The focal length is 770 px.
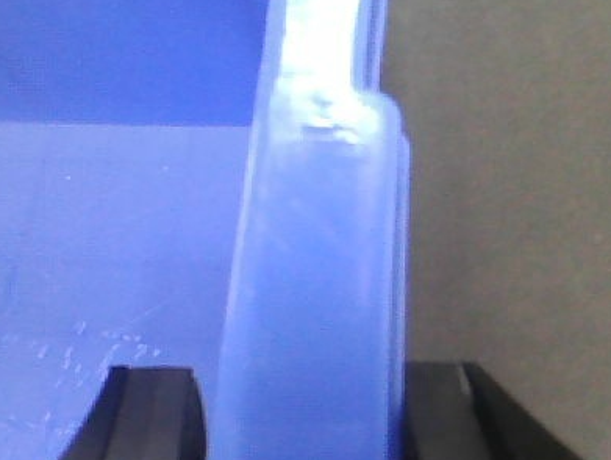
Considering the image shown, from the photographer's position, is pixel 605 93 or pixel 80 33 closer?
pixel 80 33

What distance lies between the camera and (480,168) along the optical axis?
0.506m

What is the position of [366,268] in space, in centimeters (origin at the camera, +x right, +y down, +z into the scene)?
(0.8, 0.5, 9.9)

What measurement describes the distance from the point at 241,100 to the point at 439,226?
210 mm

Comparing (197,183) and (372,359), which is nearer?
(372,359)

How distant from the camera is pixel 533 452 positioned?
89mm

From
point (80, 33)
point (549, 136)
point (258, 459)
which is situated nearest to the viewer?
point (258, 459)

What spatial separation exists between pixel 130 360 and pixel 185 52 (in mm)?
114

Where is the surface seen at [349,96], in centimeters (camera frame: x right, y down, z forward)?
(0.6, -1.9, 10.6)

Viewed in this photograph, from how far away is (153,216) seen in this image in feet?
0.990

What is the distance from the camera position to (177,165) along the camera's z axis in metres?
0.310

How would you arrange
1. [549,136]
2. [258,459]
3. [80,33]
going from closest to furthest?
[258,459]
[80,33]
[549,136]

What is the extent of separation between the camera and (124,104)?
11.85 inches

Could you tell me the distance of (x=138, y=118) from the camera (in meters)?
0.310

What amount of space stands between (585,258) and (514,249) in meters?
0.043

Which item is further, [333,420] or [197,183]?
[197,183]

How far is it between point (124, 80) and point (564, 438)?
31.1 cm

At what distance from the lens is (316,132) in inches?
4.09

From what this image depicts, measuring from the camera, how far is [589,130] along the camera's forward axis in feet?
1.724

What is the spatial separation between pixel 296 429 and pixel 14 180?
252 mm

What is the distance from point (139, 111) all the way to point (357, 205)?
0.728 ft

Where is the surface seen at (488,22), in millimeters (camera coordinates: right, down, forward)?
(134, -153, 566)

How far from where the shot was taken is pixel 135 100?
0.298 m
